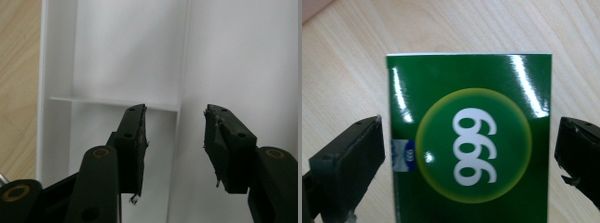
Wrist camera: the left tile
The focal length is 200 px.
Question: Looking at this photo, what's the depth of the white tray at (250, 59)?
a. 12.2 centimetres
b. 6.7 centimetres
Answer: a. 12.2 centimetres

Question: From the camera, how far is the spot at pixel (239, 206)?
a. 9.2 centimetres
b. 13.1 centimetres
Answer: b. 13.1 centimetres

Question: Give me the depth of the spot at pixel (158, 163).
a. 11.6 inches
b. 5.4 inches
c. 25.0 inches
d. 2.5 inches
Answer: b. 5.4 inches

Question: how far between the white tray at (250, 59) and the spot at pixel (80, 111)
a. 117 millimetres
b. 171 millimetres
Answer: a. 117 millimetres

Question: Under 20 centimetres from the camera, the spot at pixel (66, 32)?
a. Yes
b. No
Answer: a. Yes

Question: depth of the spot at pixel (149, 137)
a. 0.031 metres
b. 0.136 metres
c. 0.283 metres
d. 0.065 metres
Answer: b. 0.136 metres

